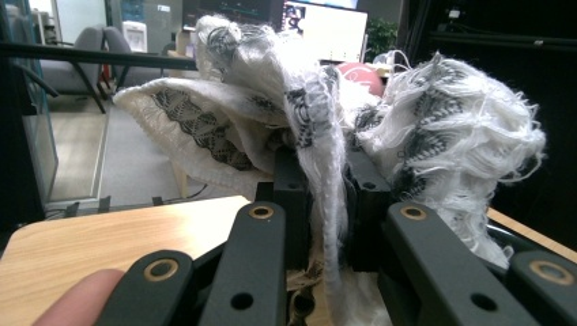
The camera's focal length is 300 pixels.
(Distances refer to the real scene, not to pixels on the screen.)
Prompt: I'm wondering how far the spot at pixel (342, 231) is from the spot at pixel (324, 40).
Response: 215.8 centimetres

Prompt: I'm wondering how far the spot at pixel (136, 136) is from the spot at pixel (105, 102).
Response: 111.9 centimetres

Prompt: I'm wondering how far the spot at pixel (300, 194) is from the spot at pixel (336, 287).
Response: 2.8 centimetres

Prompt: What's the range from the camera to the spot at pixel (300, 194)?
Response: 8.1 centimetres

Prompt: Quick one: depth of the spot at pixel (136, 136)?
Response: 236.8 centimetres

